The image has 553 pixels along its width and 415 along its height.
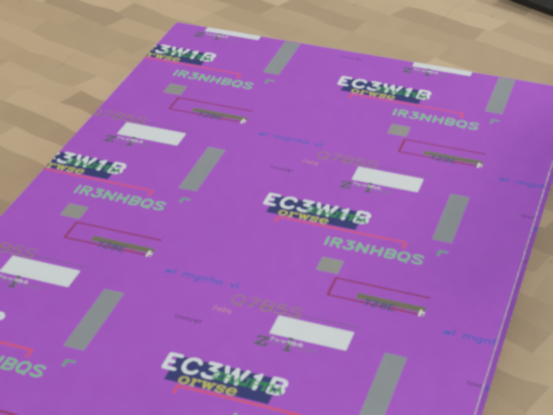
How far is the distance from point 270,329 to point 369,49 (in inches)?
7.80

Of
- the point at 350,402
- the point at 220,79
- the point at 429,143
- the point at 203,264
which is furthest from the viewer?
the point at 220,79

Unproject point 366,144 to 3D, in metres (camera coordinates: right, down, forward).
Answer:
(0.029, -0.020, 0.428)

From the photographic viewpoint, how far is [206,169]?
1.357 feet

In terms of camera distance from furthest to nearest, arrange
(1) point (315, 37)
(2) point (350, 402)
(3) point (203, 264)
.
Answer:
(1) point (315, 37) → (3) point (203, 264) → (2) point (350, 402)

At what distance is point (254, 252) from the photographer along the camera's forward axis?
377 mm

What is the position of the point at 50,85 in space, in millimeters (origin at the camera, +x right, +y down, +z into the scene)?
(-84, -45, 492)

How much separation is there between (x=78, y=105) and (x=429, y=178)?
0.14 metres

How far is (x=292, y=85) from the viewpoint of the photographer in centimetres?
45.9

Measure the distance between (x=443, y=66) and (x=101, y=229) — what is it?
179 mm

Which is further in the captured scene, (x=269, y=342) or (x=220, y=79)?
(x=220, y=79)

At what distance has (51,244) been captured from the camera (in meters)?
0.38

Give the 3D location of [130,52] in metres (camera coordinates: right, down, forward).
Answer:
(-0.057, -0.060, 0.514)

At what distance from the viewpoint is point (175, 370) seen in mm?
335

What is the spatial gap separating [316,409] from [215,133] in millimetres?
133

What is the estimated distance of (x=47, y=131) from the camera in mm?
464

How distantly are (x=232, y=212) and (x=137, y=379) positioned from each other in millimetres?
78

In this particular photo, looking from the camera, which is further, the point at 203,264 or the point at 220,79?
the point at 220,79

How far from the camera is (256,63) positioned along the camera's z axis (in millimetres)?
472

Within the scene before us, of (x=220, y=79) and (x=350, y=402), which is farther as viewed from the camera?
(x=220, y=79)

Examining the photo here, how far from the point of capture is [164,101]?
1.471 ft

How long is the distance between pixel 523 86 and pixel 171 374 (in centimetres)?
18.9

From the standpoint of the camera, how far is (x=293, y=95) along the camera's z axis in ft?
1.49
